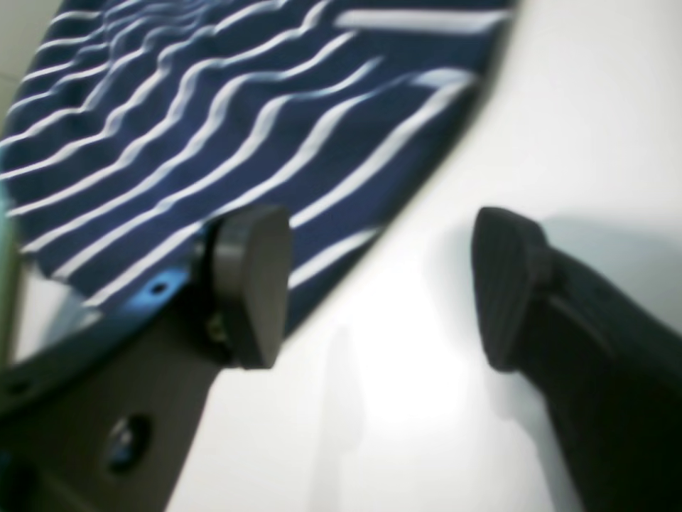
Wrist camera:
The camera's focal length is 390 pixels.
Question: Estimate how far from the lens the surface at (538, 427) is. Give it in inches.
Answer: 4.7

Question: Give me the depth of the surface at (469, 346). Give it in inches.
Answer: 5.4

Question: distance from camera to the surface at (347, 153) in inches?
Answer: 7.6

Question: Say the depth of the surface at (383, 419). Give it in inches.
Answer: 6.2

